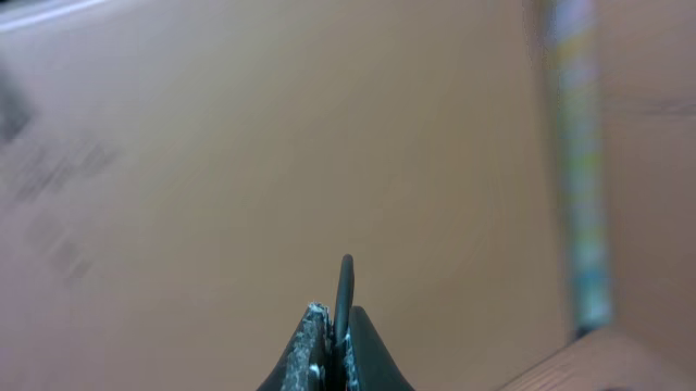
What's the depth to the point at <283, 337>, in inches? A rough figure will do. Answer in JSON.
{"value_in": 19}
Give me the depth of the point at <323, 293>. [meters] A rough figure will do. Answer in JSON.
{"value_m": 0.48}
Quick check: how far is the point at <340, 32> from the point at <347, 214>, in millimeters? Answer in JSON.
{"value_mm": 221}
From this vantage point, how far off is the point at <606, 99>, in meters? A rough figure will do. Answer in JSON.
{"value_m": 0.45}
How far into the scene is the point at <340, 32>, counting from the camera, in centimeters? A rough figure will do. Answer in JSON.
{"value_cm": 41}
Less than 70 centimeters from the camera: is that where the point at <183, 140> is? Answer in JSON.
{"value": true}
